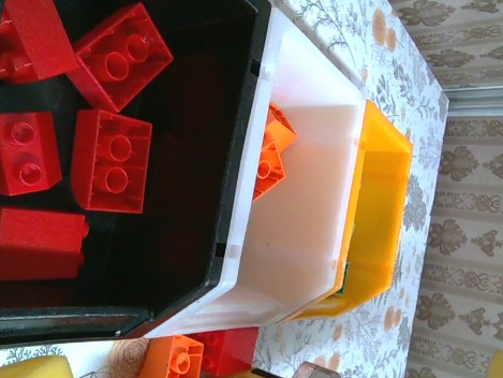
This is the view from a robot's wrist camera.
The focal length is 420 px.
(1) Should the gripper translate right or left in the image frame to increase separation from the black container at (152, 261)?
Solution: Right
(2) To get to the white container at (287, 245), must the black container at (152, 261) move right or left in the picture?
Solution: Right
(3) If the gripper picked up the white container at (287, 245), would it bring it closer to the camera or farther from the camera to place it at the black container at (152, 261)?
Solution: Closer
